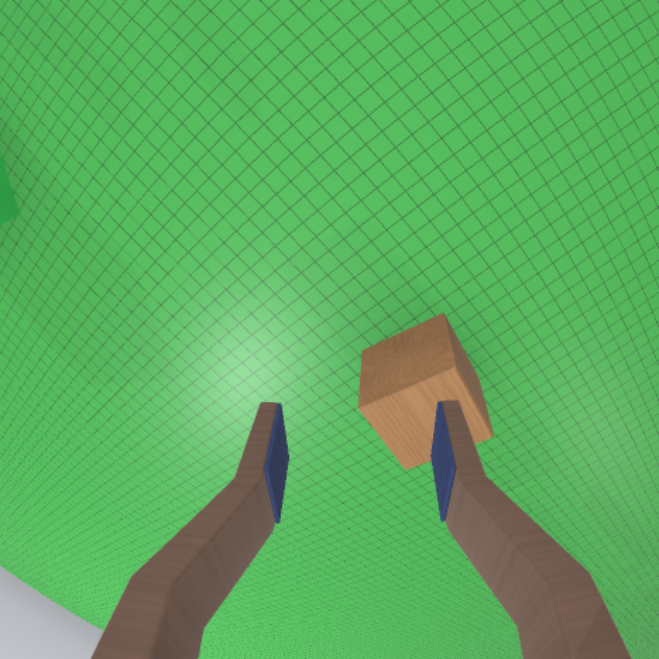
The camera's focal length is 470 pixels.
<question>Lateral offset, tool tip to the block seen at column 415, row 388 in centimeters? No need to be exact. Answer in JSON. Count right as positive.</question>
<answer>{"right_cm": 2}</answer>
<question>How far is the surface at column 589, row 31 laterally from where the fingertips are in centimeters? No need to be exact. Answer in JSON. Use signs: + is right.</question>
<answer>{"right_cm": 9}</answer>
<question>Operator question: how far should I jog the arm left/right and up/down to center on the surface at column 421, row 247 in centimeters? No need to be exact. Answer in JSON. Count right and up as positive.</question>
<answer>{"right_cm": 3, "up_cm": 3}</answer>
<question>How far should I advance the hand so its fingertips are level with the block seen at column 415, row 388 in centimeters? No need to be exact. Answer in JSON.</question>
<answer>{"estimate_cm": 4}</answer>
<question>In the tool frame, where vertically is the surface at column 589, row 31 compared with the gripper's line of pointing in centimeters? No need to be exact. Answer in JSON. Positive means up.</question>
<answer>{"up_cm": 13}</answer>
